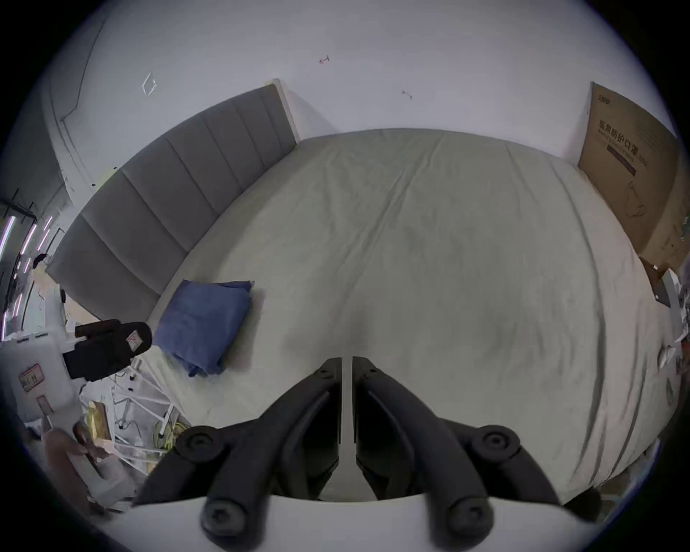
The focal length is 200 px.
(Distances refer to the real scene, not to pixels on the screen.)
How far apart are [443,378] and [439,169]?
513mm

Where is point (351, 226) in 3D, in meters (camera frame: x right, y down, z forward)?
(0.013, -0.099, 0.401)

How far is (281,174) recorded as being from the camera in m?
0.67

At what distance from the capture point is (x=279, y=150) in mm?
800

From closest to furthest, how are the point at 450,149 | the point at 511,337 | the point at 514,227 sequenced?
1. the point at 511,337
2. the point at 514,227
3. the point at 450,149

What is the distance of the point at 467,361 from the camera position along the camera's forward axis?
0.705ft

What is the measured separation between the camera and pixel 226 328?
0.934ft

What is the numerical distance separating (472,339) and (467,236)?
19.2 centimetres

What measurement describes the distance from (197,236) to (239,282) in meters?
0.35

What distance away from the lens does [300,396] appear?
0.07 meters

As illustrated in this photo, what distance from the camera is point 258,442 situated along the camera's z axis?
0.04m

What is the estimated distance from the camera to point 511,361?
0.20 m

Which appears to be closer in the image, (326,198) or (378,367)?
(378,367)

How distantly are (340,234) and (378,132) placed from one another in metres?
0.67

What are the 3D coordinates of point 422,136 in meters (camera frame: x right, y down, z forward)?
(0.311, -0.560, 0.654)

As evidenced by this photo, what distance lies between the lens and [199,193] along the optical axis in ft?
1.68

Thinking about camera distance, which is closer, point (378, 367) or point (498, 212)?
point (378, 367)

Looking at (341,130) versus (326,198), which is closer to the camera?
(326,198)

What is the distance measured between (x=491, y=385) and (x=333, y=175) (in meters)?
0.61

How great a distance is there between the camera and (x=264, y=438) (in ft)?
0.14

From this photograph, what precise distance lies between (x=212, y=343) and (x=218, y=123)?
0.71m

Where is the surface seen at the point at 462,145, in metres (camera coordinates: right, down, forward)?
(0.427, -0.477, 0.563)

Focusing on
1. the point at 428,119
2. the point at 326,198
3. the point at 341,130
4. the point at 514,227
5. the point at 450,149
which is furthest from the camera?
the point at 341,130
